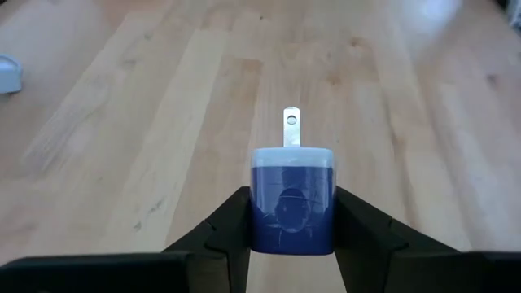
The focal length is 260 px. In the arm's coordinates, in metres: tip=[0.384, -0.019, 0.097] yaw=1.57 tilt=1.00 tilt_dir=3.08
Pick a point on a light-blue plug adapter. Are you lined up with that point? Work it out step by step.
Light-blue plug adapter: at (291, 199)
Going straight down, the gripper lands at: (287, 195)
Offset right in the picture ≈ -0.003 m
Offset up in the picture ≈ -0.013 m
Picture right, in the arm's axes = (cos(yaw), sin(yaw)) = (cos(1.57), sin(1.57)) = (0.001, 1.000)
Picture up, in the arm's axes = (-sin(yaw), cos(yaw)) = (-1.000, 0.001)
Move = offset right · picture right + offset up · picture up = -0.003 · (0.001, 1.000) + (-0.013) · (-1.000, 0.001) = (0.013, -0.003) m
Goal = tip + move = (0.384, -0.019) + (0.013, -0.003) = (0.397, -0.022) m
Length of the move = √(0.013² + (-0.003)²) = 0.013 m
Lined up (within 0.02 m)? 0.013 < 0.02, so yes
